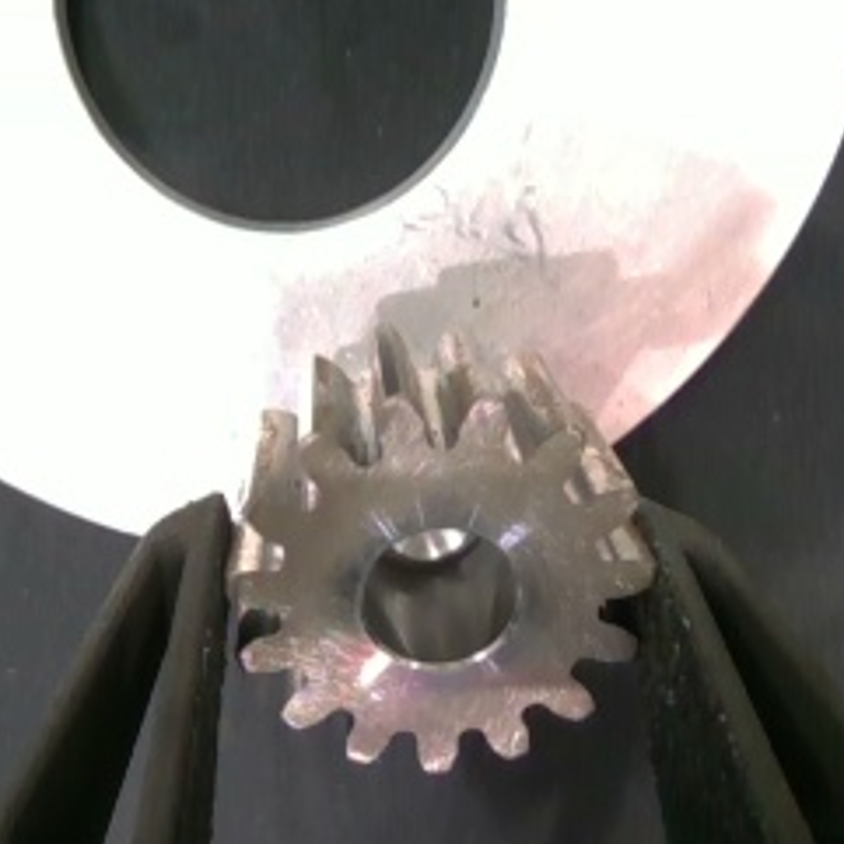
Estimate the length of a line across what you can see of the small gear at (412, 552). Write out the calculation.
True size ≈ 3.6 cm
Edges: (245, 513), (610, 598)
Size in pixels = sqrt((610 - 245)^2 + (598 - 513)^2) = 375 px
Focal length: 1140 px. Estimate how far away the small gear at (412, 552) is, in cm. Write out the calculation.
Distance = focal length * true size / size in pixels = 1140 * 3.6 / 375 = 10.9 cm
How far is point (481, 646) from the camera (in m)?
0.114
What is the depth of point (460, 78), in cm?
13.9
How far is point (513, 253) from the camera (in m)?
0.146
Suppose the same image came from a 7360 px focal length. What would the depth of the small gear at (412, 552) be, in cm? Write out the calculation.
Distance = focal length * true size / size in pixels = 7360 * 3.6 / 375 = 70.7 cm
